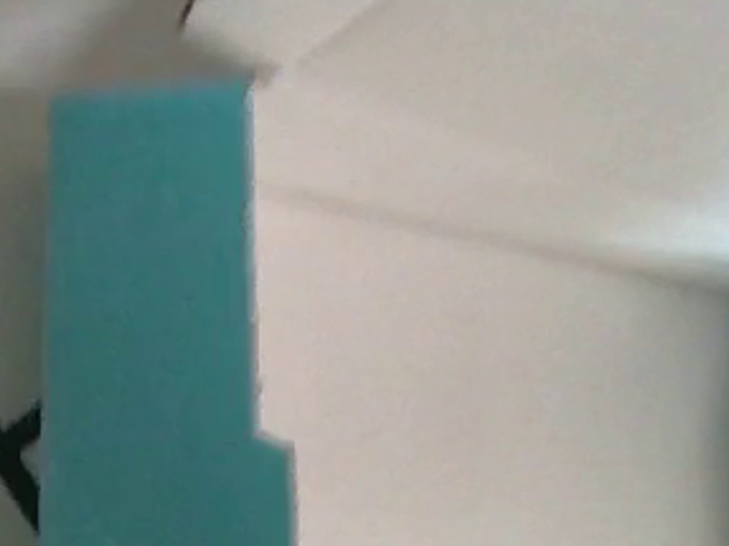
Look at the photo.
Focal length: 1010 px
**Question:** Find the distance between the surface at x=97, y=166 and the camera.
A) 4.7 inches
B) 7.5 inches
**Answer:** A)

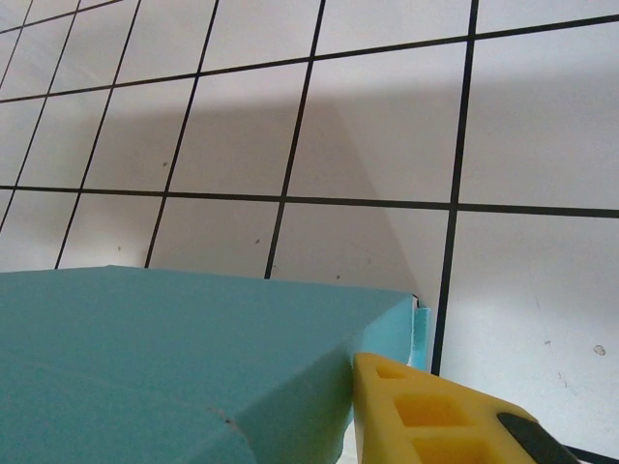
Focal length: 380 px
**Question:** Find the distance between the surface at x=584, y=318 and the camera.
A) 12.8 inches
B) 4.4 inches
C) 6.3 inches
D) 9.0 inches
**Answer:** C)

